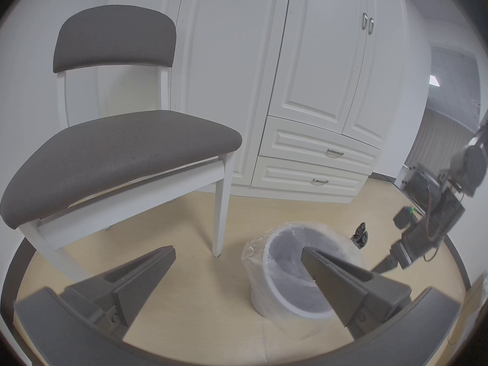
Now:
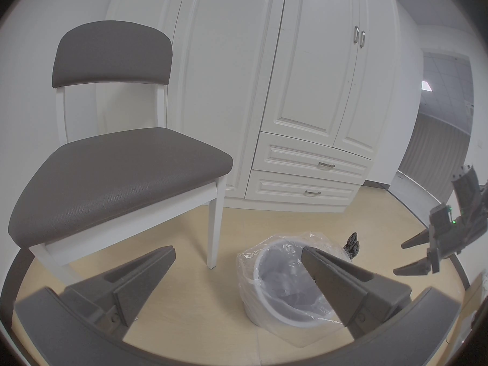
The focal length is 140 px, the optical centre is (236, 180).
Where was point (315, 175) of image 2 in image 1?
[323, 163]
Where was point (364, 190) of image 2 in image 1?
[370, 182]
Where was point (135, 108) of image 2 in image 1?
[138, 93]
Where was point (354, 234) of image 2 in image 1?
[362, 224]
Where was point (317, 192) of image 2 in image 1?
[325, 181]
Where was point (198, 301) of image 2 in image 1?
[202, 290]
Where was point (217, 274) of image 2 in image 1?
[222, 263]
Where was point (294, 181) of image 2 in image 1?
[301, 169]
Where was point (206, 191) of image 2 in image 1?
[213, 169]
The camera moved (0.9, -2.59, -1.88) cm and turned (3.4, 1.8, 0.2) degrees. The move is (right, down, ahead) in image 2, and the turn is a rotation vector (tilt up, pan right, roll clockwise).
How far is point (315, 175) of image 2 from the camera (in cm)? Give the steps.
Same point in image 1: (323, 163)
Lens distortion: too large to triangulate
Estimated depth ≈ 69.7 cm
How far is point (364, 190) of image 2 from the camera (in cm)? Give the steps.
Same point in image 1: (370, 182)
Lens distortion: too large to triangulate
Estimated depth ≈ 136.0 cm
